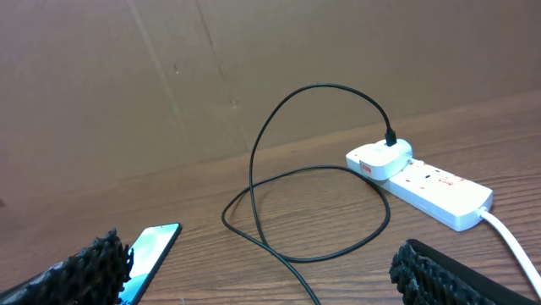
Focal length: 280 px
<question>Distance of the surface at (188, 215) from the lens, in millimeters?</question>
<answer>489 millimeters</answer>
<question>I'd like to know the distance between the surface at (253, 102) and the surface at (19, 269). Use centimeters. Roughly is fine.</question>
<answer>54 centimeters</answer>
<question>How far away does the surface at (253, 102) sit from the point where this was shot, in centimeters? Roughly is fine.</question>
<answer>61 centimeters</answer>
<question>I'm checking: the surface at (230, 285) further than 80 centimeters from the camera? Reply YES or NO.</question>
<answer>NO</answer>
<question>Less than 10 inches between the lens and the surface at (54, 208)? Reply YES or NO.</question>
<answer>NO</answer>
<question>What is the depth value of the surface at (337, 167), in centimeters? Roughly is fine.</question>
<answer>48 centimeters</answer>
